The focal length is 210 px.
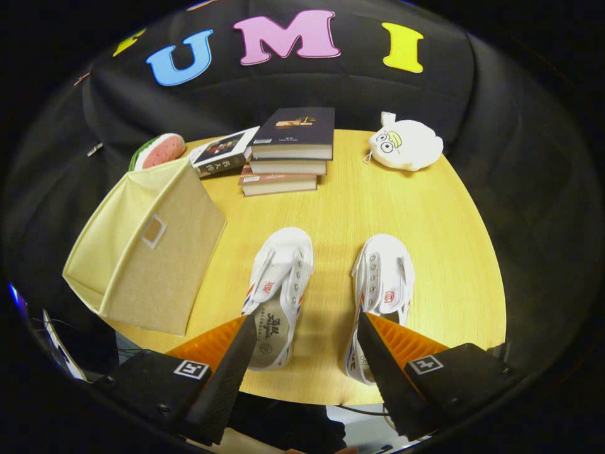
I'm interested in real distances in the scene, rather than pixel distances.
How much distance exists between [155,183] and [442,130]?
3.364ft

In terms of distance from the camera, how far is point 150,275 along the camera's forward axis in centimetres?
20.3

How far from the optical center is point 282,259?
0.843 ft

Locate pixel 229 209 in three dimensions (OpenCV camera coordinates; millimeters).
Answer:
(-161, -46, 433)

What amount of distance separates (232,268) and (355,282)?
20.8 centimetres

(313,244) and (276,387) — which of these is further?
(313,244)

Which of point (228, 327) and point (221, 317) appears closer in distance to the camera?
point (228, 327)

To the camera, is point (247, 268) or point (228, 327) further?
point (247, 268)

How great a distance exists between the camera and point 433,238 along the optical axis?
32.3 centimetres

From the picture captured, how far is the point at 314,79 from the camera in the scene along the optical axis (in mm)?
545

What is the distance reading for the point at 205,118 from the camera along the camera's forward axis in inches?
26.44

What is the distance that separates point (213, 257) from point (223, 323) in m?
0.141

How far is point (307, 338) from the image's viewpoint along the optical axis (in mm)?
255

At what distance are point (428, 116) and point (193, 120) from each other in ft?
3.169

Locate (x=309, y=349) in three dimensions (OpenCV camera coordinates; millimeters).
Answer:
(9, 196, 243)

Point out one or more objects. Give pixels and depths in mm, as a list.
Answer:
- beige fabric storage box [150,252]: 205 mm
- white plush toy [405,145]: 400 mm
- round wooden table [433,227]: 337 mm
- watermelon-slice plush [159,151]: 514 mm

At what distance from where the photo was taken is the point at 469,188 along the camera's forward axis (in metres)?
0.708

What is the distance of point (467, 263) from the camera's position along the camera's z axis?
0.895 ft
